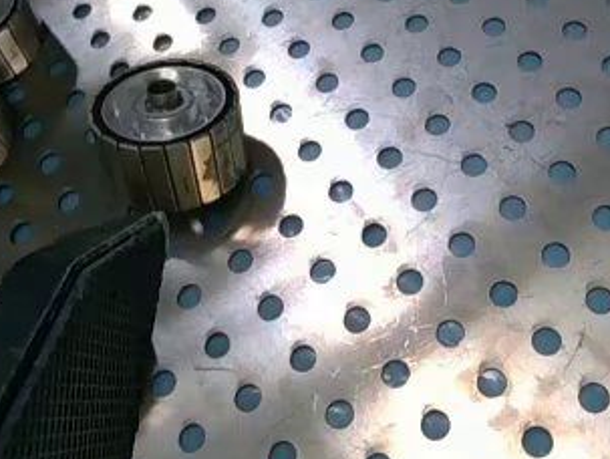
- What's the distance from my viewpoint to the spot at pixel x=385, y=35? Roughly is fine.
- Roughly 21 cm.
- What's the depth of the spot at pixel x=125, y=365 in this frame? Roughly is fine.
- Roughly 9 cm.
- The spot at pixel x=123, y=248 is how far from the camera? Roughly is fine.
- Roughly 9 cm.
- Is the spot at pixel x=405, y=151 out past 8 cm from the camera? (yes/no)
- Yes.
